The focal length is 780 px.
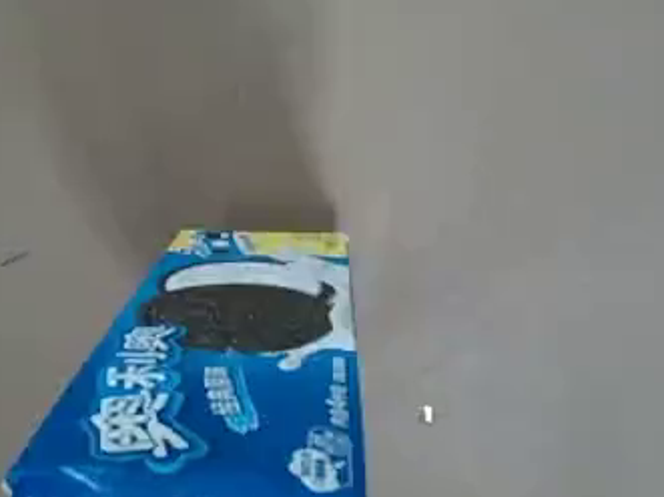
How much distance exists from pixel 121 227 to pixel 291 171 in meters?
0.068

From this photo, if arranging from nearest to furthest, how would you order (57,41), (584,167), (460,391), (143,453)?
(143,453), (57,41), (584,167), (460,391)

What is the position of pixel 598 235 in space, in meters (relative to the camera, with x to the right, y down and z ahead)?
(0.096, -0.004, 0.295)

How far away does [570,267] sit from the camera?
0.299 metres

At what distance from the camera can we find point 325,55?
0.894 feet

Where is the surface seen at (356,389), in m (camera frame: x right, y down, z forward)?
(0.004, 0.026, 0.143)

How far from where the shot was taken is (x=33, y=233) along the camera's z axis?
0.288 metres

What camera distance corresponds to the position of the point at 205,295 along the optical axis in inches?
7.14

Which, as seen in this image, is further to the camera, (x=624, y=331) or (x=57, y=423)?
(x=624, y=331)

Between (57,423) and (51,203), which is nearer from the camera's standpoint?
(57,423)

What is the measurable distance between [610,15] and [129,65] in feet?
0.535

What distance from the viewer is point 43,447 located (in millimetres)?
113

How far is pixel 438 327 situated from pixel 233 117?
0.365ft

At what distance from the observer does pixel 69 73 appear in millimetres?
270

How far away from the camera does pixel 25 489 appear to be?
0.107m

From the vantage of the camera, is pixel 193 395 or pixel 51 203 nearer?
pixel 193 395

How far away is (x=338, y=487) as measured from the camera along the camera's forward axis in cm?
11.2

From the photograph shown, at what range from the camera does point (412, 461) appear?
322 mm

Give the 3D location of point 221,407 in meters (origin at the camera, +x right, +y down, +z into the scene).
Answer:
(-0.019, 0.027, 0.131)

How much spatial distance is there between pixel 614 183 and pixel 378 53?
96 millimetres

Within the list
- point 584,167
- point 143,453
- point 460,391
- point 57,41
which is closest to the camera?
point 143,453

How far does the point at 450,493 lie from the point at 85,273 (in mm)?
175

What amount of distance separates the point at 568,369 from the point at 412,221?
0.284 ft
